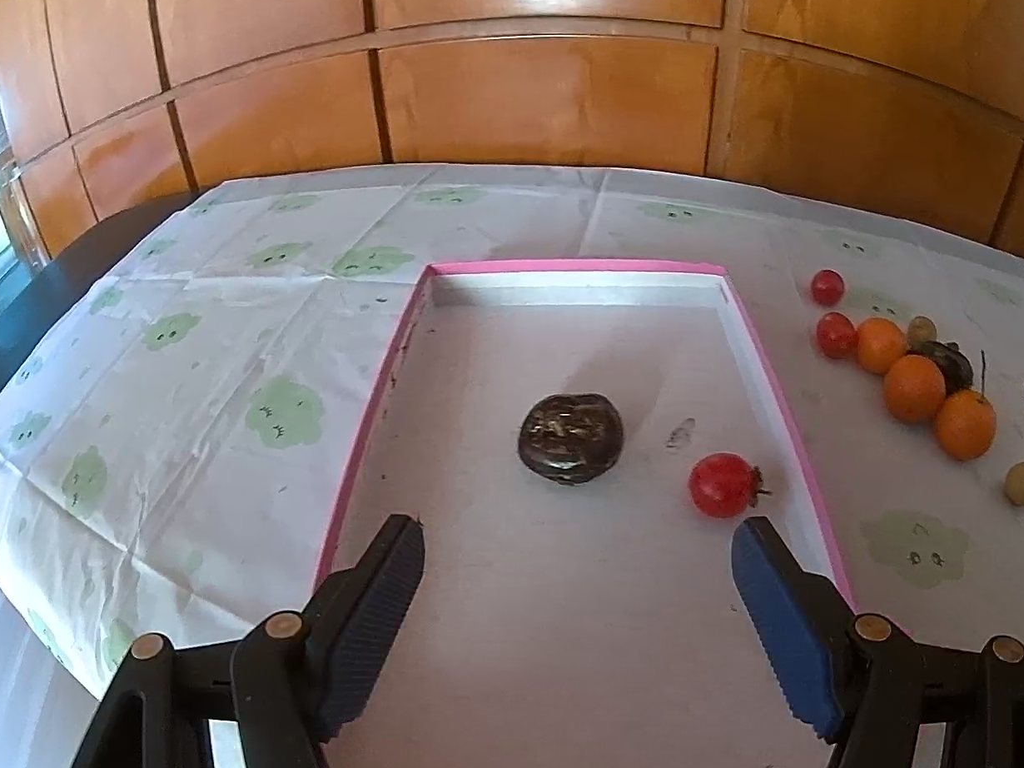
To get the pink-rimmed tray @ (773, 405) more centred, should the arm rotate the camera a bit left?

no

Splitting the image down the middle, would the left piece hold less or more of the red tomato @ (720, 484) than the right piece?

less

